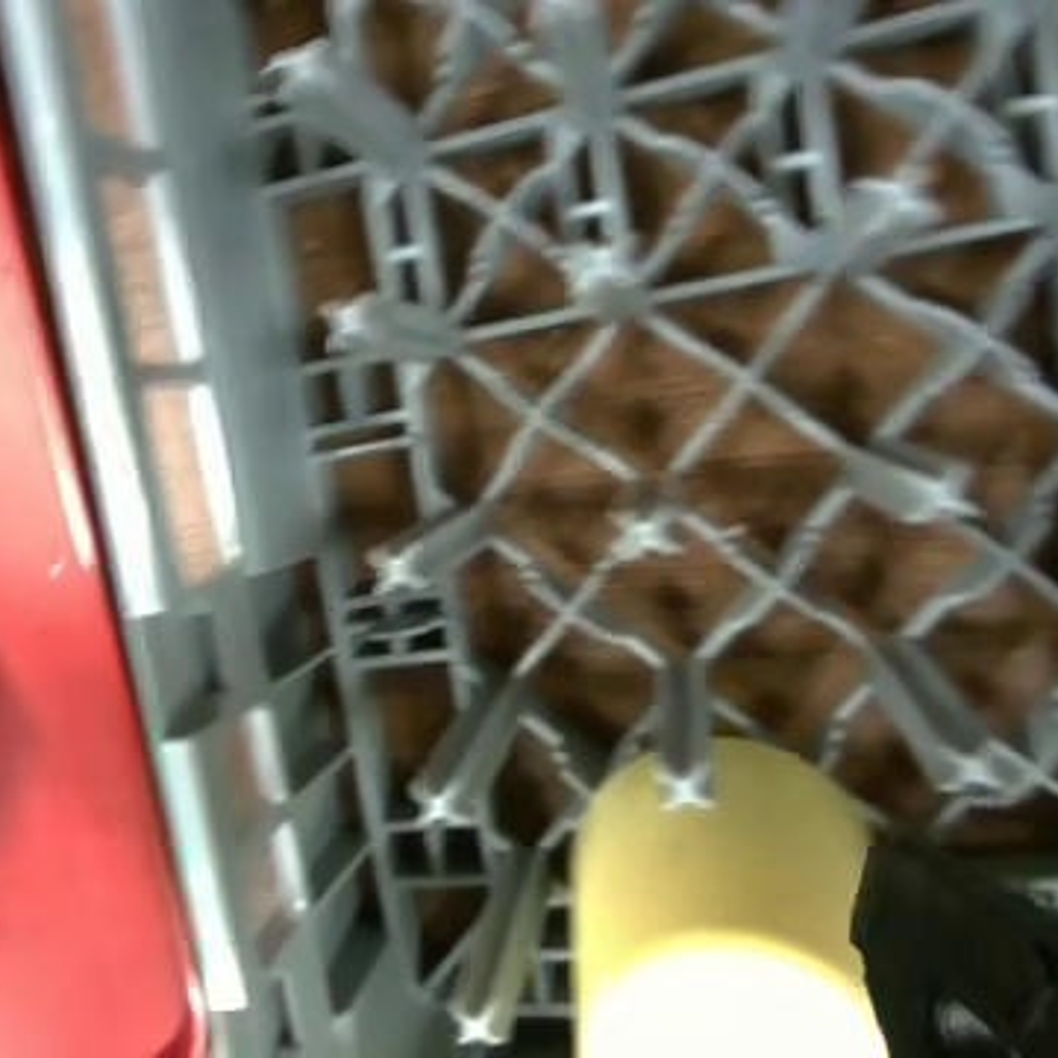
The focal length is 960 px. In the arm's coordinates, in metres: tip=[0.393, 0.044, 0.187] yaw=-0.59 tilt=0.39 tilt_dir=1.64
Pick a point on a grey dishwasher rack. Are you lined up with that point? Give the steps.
Grey dishwasher rack: at (659, 442)
Going straight down, the gripper lands at: (577, 566)
Offset right in the picture: about 0.022 m
Offset up in the picture: about 0.037 m
Picture right, in the arm's axes = (cos(yaw), sin(yaw)) = (cos(-0.59), sin(-0.59)) = (0.831, -0.556)
Picture up, in the arm's axes = (-sin(yaw), cos(yaw)) = (0.556, 0.831)
Move = offset right * picture right + offset up * picture up = 0.022 * (0.831, -0.556) + 0.037 * (0.556, 0.831) = (0.039, 0.019) m
Goal = tip + move = (0.393, 0.044) + (0.039, 0.019) = (0.432, 0.063) m
Length of the move = sqrt(0.039^2 + 0.019^2) = 0.043 m
Lined up (within 0.02 m)? 0.043 >= 0.02, so no
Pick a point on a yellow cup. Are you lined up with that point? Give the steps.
Yellow cup: at (721, 912)
Going straight down, the gripper lands at: (577, 566)
Offset right in the picture: about 0.037 m
Offset up in the picture: about -0.048 m
Picture right, in the arm's axes = (cos(yaw), sin(yaw)) = (cos(-0.59), sin(-0.59)) = (0.831, -0.556)
Picture up, in the arm's axes = (-sin(yaw), cos(yaw)) = (0.556, 0.831)
Move = offset right * picture right + offset up * picture up = 0.037 * (0.831, -0.556) + (-0.048) * (0.556, 0.831) = (0.004, -0.060) m
Goal = tip + move = (0.393, 0.044) + (0.004, -0.060) = (0.397, -0.016) m
Length of the move = sqrt(0.004^2 + (-0.060)^2) = 0.060 m
Lined up (within 0.02 m)? 0.060 >= 0.02, so no
